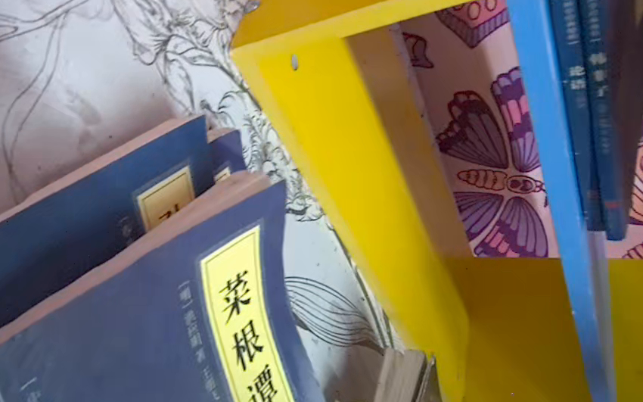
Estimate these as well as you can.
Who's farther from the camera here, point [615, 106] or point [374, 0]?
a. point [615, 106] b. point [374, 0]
a

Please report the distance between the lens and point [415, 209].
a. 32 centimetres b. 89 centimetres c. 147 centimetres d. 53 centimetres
d

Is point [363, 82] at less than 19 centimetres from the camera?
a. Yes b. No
b

